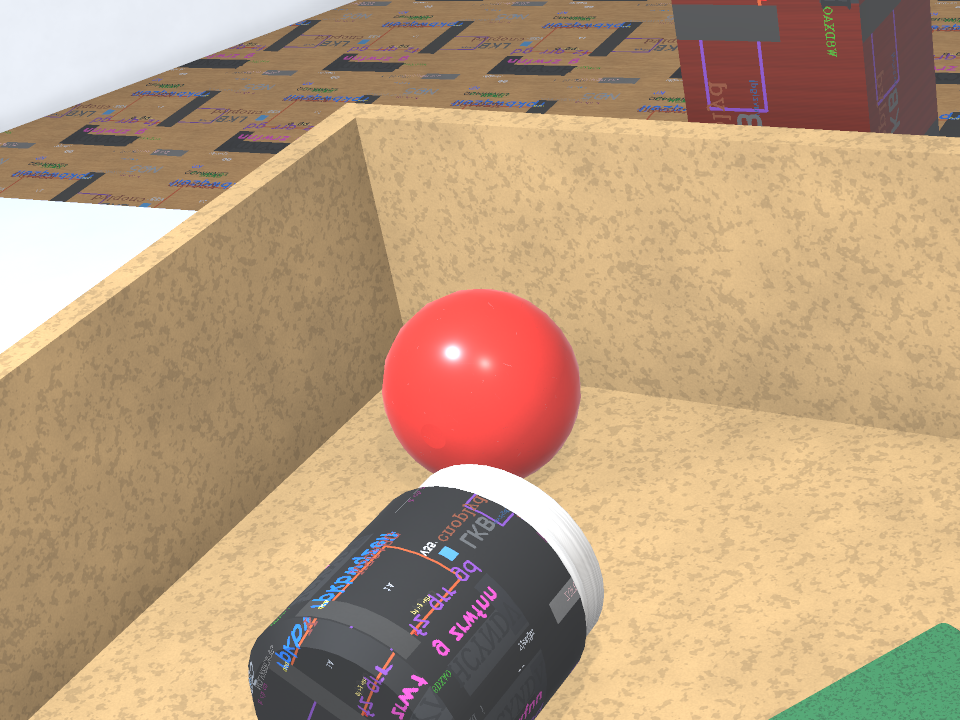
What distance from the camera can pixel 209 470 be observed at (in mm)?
734

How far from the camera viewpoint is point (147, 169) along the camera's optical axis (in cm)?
303.3

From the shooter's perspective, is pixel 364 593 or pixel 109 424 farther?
pixel 109 424

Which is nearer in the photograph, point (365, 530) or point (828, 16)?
point (365, 530)

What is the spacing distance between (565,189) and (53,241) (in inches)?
15.61

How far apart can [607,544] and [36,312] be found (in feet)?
1.293

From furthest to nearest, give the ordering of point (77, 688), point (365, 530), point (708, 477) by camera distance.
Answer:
point (708, 477) > point (77, 688) > point (365, 530)

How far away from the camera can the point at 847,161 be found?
2.219 ft

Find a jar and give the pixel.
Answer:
(438,610)

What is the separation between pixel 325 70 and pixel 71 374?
8.763 ft

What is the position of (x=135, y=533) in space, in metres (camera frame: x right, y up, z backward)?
(-0.127, -0.064, -0.702)

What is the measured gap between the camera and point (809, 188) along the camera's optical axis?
69.0cm

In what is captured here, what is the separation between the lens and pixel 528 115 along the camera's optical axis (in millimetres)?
754

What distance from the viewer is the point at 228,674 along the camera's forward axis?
66.8 cm

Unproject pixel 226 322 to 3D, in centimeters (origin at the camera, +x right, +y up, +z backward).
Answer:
(-9.7, 1.4, -73.2)

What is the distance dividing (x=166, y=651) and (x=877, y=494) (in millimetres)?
263

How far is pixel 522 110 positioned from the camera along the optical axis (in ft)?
9.713

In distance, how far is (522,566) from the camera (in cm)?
57.8
